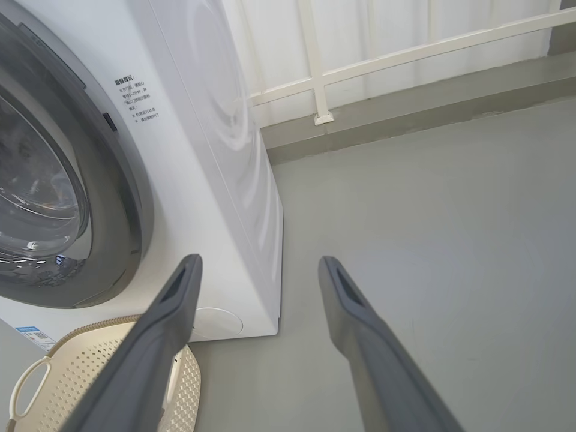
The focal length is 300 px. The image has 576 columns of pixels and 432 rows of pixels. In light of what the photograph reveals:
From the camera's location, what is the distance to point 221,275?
1.374 ft

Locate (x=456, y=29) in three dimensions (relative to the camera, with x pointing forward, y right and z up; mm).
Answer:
(932, 513, 568)

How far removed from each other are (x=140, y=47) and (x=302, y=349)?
18.70 inches

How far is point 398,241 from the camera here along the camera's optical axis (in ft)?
2.08

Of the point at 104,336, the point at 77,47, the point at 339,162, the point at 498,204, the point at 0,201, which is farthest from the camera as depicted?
the point at 339,162

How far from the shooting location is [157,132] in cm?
29.1

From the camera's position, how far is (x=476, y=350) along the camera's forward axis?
43.4cm

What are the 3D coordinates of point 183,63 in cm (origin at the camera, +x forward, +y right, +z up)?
(31.2, -11.6, 17.1)

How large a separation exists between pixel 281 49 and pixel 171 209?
788 mm

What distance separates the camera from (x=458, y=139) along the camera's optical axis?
88.0 cm

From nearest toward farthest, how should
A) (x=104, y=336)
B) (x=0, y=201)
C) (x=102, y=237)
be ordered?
(x=102, y=237) < (x=0, y=201) < (x=104, y=336)

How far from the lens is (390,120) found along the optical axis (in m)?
0.94

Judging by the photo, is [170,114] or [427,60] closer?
[170,114]

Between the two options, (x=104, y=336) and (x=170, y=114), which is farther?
(x=104, y=336)

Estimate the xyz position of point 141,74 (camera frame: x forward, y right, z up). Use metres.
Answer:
(0.258, -0.137, 0.134)

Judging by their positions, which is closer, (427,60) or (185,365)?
(185,365)

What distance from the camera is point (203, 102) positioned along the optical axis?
13.76 inches

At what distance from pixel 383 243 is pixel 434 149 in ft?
1.30

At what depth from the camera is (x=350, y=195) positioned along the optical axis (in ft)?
2.60

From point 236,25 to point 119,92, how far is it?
766 millimetres

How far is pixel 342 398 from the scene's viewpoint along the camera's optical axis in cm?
42.2

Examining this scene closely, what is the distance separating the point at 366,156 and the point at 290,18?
1.571ft

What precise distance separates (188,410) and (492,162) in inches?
32.92
